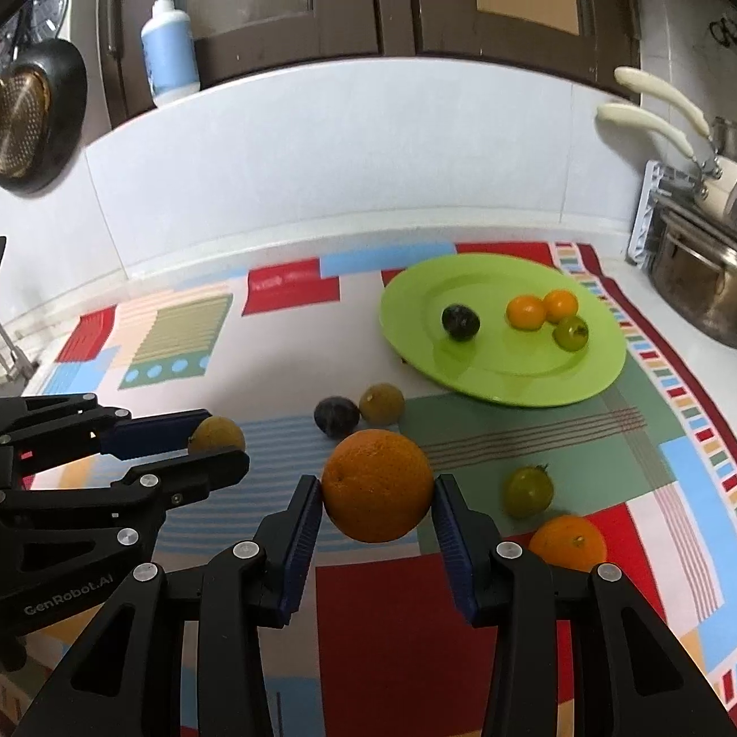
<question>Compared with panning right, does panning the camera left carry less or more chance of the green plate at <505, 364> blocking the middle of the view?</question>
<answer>Less</answer>
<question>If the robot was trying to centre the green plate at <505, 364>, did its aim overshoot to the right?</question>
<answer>No</answer>
